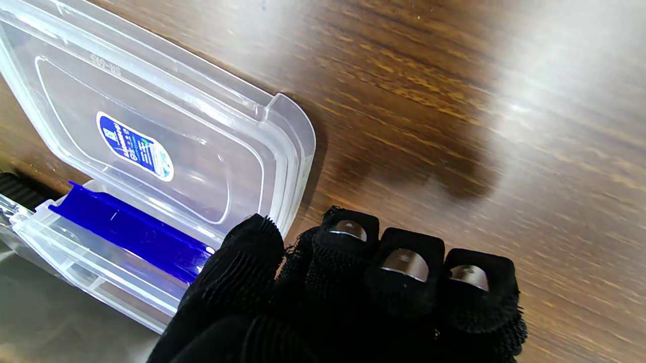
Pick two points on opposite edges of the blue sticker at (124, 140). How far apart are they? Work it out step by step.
Actual size ≈ 5.3 cm
Edge pixels: (98, 126), (172, 167)
Size in pixels = √((172 − 98)² + (167 − 126)²) = 85 px
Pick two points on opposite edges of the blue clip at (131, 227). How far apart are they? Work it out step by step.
Actual size ≈ 3.0 cm
Edge pixels: (121, 247), (140, 210)
Size in pixels = √((140 − 121)² + (247 − 210)²) = 42 px
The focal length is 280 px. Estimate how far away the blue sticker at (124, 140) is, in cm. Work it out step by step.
Depth = focal length × actual size ÷ size in pixels = 280 × 5.3 ÷ 85 = 17.5 cm
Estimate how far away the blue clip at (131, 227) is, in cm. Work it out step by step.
Depth = focal length × actual size ÷ size in pixels = 280 × 3.0 ÷ 42 = 20.0 cm
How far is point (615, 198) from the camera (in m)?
0.097
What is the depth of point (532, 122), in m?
0.092
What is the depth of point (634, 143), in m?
0.084
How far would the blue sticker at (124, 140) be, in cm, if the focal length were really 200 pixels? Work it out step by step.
Depth = focal length × actual size ÷ size in pixels = 200 × 5.3 ÷ 85 = 12.5 cm
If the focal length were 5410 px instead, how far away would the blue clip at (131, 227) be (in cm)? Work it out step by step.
Depth = focal length × actual size ÷ size in pixels = 5410 × 3.0 ÷ 42 = 386.4 cm
